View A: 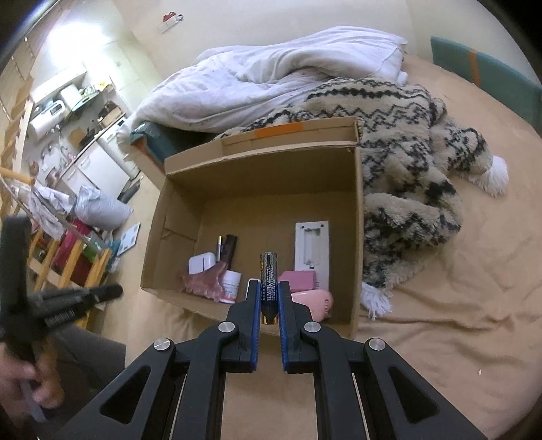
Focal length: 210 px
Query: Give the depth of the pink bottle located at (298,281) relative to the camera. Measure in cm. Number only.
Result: 23.9
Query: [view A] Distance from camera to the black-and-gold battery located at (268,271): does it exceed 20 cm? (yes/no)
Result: No
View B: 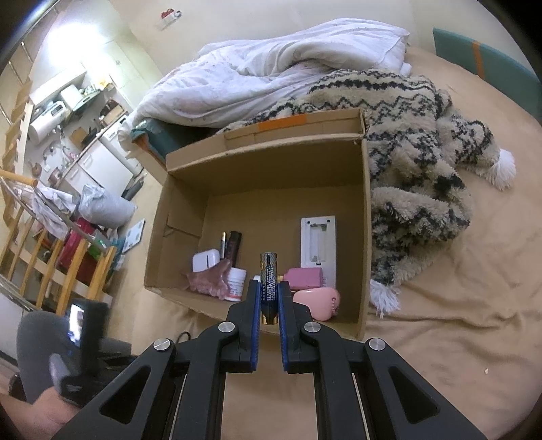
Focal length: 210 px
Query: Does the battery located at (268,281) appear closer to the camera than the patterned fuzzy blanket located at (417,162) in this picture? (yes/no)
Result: Yes
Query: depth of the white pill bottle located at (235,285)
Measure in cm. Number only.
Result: 28.8
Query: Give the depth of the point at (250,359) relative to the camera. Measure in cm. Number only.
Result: 6.7
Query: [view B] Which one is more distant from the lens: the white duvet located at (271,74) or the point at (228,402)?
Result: white duvet located at (271,74)
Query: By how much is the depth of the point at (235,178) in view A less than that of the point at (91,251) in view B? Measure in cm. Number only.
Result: 103.1
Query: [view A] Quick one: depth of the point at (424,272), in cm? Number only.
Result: 21.5
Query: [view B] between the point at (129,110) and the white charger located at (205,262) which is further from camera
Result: point at (129,110)
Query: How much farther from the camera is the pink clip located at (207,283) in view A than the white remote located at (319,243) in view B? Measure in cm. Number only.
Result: 4.1
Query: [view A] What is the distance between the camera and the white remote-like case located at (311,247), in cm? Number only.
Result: 26.3
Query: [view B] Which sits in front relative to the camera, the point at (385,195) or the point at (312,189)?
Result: point at (385,195)
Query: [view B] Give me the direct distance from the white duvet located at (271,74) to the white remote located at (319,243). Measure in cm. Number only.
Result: 63.2
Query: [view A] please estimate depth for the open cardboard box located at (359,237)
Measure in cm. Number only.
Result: 16.2
